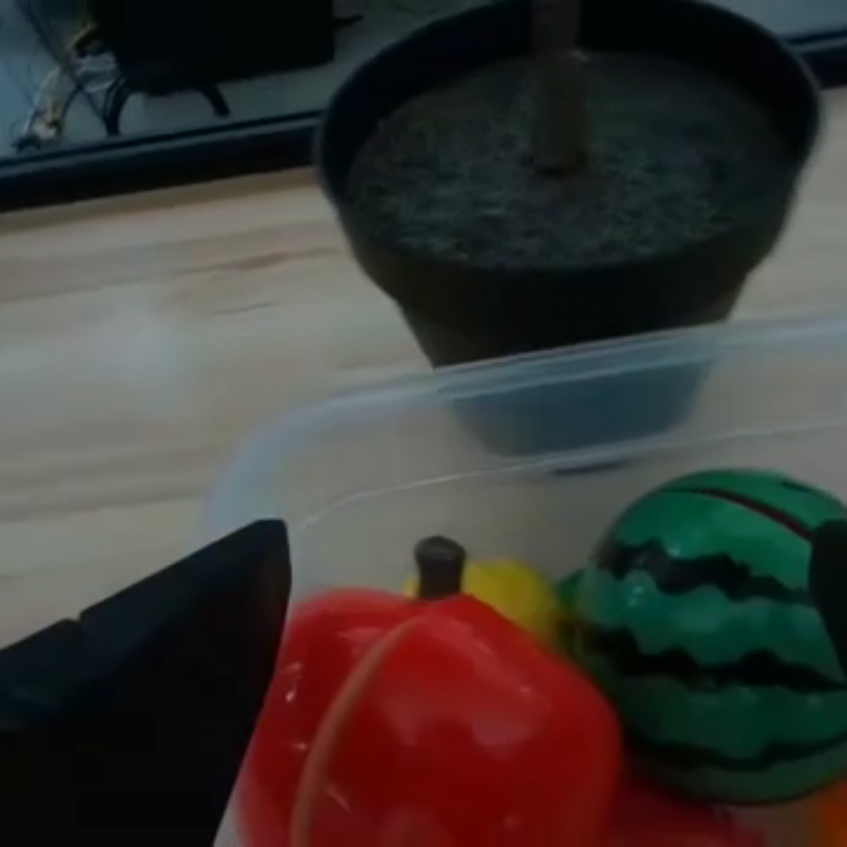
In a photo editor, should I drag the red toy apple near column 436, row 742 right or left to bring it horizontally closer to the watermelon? Right
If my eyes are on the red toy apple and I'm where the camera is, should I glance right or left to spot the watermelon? Right
